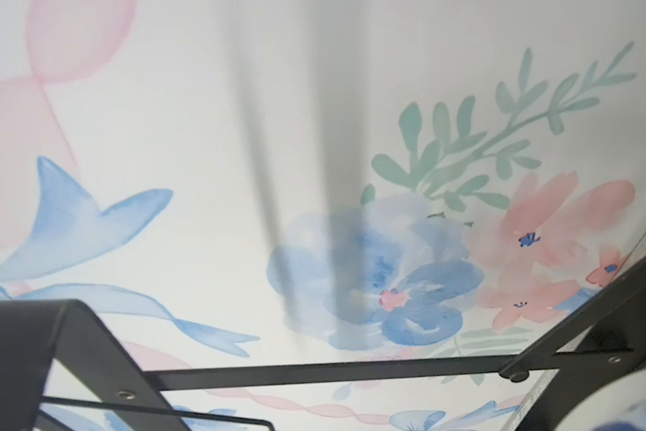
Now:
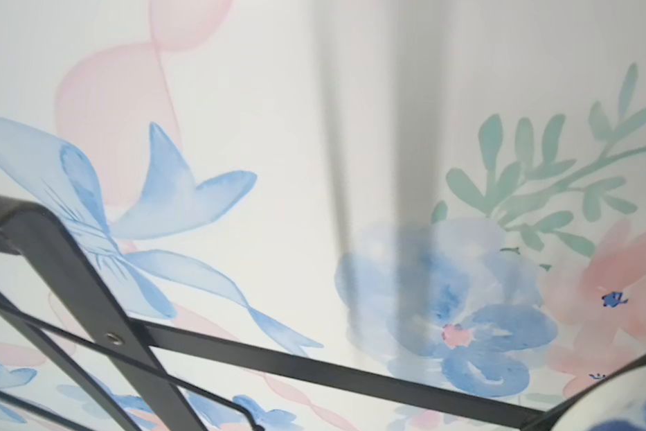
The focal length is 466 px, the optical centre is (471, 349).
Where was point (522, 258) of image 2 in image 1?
[447, 221]
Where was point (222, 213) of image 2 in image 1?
[134, 234]
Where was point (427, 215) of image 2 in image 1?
[356, 199]
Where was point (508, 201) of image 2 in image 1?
[431, 174]
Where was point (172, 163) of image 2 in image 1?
[68, 194]
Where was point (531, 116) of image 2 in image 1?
[445, 100]
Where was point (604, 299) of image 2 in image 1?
[521, 241]
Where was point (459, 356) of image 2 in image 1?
[397, 316]
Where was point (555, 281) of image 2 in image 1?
[478, 234]
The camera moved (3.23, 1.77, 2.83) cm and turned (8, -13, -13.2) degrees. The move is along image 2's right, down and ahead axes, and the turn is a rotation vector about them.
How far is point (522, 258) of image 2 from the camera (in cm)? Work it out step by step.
In image 1: (447, 221)
Lens distortion: small, but non-square pixels can throw off triangulation
Depth by eye ≈ 23.6 cm
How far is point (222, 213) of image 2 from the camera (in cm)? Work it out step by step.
In image 1: (134, 234)
Lens distortion: small, but non-square pixels can throw off triangulation
Depth by eye ≈ 25.0 cm
